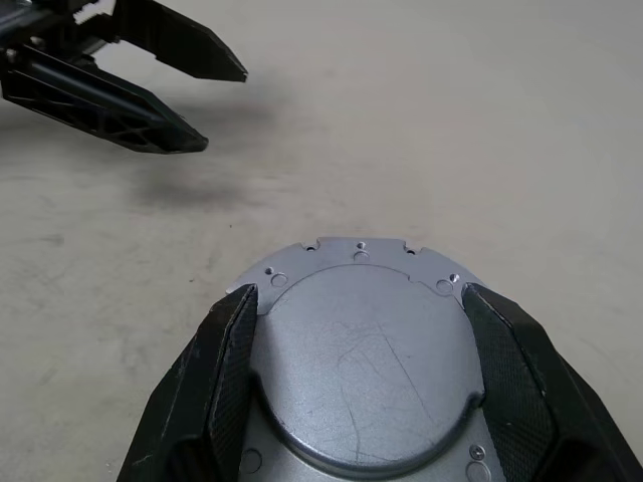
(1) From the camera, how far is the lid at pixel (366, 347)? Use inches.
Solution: 3.7 inches.
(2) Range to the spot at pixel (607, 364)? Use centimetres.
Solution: Around 12.0 centimetres.
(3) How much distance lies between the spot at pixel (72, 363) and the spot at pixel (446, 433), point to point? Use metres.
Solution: It comes to 0.106 metres.
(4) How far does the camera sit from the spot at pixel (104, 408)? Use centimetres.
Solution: Around 10.8 centimetres.
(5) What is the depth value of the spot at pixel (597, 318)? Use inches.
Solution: Depth: 5.1 inches.
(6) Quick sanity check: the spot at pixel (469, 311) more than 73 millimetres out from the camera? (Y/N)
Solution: Y.
